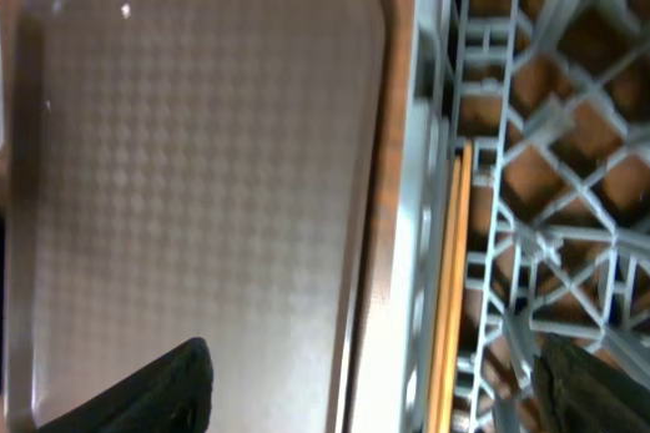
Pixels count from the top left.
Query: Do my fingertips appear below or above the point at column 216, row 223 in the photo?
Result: below
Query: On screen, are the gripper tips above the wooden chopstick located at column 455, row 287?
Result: no
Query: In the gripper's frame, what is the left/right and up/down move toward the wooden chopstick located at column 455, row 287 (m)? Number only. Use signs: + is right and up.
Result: 0.051, -0.061
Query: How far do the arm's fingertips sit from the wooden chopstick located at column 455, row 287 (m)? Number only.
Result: 0.151
